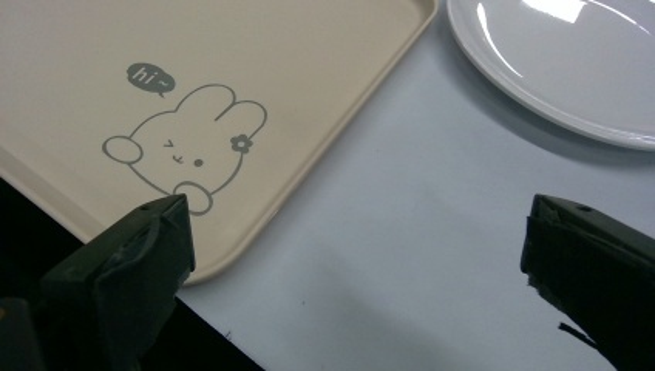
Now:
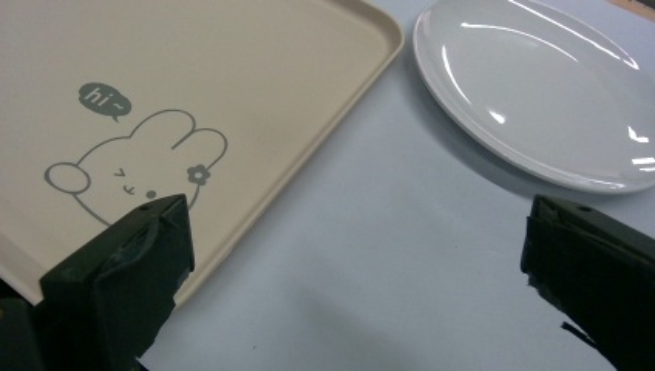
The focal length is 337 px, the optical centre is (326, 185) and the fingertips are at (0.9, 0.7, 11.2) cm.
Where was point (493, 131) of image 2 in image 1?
[538, 94]
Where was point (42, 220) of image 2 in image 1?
[103, 187]
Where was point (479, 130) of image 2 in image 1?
[523, 93]
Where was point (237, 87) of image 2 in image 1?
[272, 61]
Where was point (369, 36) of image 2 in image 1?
[402, 6]
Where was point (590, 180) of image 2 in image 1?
[646, 136]
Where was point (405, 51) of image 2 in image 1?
[439, 17]
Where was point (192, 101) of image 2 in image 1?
[231, 76]
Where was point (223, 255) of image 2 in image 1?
[258, 229]
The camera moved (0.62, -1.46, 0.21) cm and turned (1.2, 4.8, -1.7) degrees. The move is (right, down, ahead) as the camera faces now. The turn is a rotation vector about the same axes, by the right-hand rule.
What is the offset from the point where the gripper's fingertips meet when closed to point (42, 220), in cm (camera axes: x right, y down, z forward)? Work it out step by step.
In image 1: (103, 187)
Lens distortion: small
With the camera's turn undone = (103, 187) rotated by (-1.2, -4.8, 1.7) degrees = (60, 187)
Shift in y = 187 - 220 = -33 px
Pixels from centre = 187 - 185 = 2 px
Depth = (focal length * move down - pixels from centre * move ahead) / shift = (337 * (-1.46) - 2 * 0.21) / (-33) = (-492.02 - 0.42) / (-33) = -492.44 / (-33) = 14.9 cm
Right of the camera: about -12.7 cm
Down from the camera: about 1.6 cm
From the fingertips = (right, down, depth) - fingertips = (-12.7, 1.6, 14.9) - (0.9, 0.7, 11.2) = (-13.6, 0.9, 3.7) cm
Between the fingers? no
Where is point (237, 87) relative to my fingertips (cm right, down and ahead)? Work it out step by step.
In image 1: (272, 61)
Lens distortion: small
With the camera's turn undone = (272, 61) rotated by (-1.2, -4.8, 1.7) degrees = (247, 65)
Shift in y = 65 - 87 = -22 px
Pixels from centre = 65 - 185 = -120 px
Depth = (focal length * move down - pixels from centre * move ahead) / shift = (337 * (-1.46) - (-120) * 0.21) / (-22) = (-492.02 - (-25.2)) / (-22) = -466.82 / (-22) = 21.2 cm
Right of the camera = (x - centre x) * depth / focal length = (237 - 326) * 21.2 / 337 = -5.6 cm
Down from the camera = (y - centre y) * depth / focal length = (87 - 185) * 21.2 / 337 = -6.2 cm
From the fingertips = (right, down, depth) - fingertips = (-5.6, -6.2, 21.2) - (0.9, 0.7, 11.2) = (-6.5, -6.9, 10.0) cm
Between the fingers? no
